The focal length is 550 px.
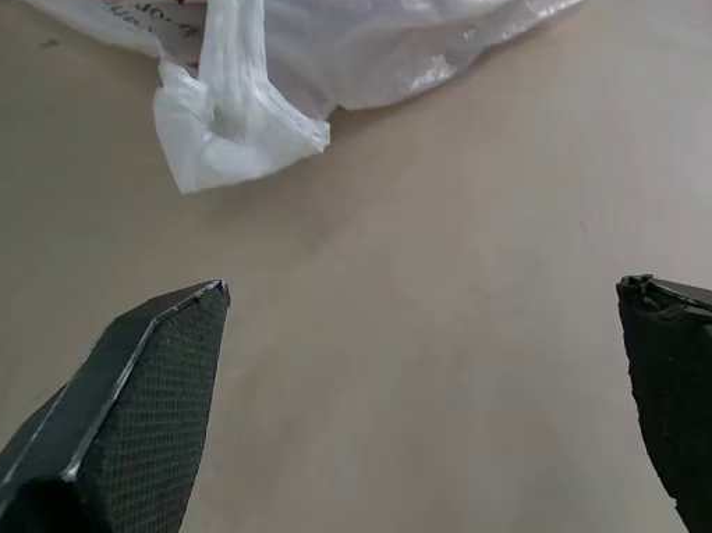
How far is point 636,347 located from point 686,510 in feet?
0.083

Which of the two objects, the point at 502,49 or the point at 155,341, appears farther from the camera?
the point at 502,49

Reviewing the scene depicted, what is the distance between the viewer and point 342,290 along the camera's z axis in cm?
16.5

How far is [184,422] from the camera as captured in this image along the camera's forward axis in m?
0.083

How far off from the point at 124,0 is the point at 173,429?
224mm

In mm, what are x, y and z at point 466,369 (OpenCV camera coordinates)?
(29, 27, 145)

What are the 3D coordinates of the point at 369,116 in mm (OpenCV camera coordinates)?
(6, -58, 212)

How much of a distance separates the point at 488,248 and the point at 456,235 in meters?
0.011

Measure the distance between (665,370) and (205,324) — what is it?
7.1 centimetres

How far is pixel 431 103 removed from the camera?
8.67 inches

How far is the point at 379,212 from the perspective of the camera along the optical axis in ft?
0.606

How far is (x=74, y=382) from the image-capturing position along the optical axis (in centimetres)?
6.9

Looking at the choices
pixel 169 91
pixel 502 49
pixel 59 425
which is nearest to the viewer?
pixel 59 425

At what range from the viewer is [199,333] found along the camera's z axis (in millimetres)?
88

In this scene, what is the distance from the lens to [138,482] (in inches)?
2.64

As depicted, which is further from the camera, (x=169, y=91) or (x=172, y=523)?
(x=169, y=91)

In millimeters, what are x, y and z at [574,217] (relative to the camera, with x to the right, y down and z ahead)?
(74, -17, 184)

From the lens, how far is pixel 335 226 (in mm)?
180

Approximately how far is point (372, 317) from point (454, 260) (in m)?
0.034

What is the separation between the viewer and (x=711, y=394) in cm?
7.0

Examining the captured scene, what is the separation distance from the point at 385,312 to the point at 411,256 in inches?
0.91

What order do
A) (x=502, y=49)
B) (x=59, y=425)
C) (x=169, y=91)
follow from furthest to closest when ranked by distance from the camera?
1. (x=502, y=49)
2. (x=169, y=91)
3. (x=59, y=425)
